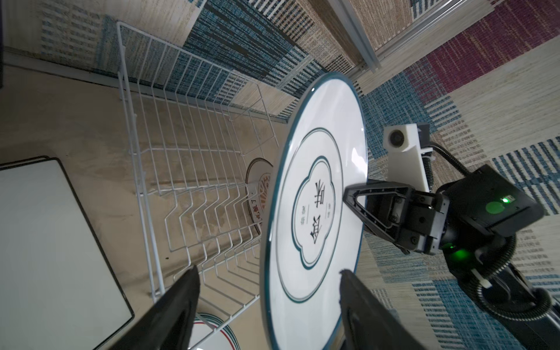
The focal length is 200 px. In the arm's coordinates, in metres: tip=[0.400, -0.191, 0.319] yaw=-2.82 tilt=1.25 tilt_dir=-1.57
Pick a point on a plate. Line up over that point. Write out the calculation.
Plate: pixel (318, 212)
Going straight down, the gripper lands at: (267, 282)
Gap right in the image ≈ 0.056 m
Gap up in the image ≈ 0.053 m
Image right, in the arm's axes = (cos(yaw), sin(yaw)) = (cos(-2.82), sin(-2.82)) = (-0.949, -0.316)
Image up, in the arm's axes = (-sin(yaw), cos(yaw)) = (0.316, -0.949)
Move = gap right × image right + gap up × image up = 0.056 × (-0.949, -0.316) + 0.053 × (0.316, -0.949) = (-0.036, -0.068) m
Goal = tip + move = (0.400, -0.191) + (-0.036, -0.068) = (0.364, -0.259) m
Distance to move = √((-0.036)² + (-0.068)²) = 0.077 m
Lined up already (within 0.02 m)? 0.077 ≥ 0.02, so no
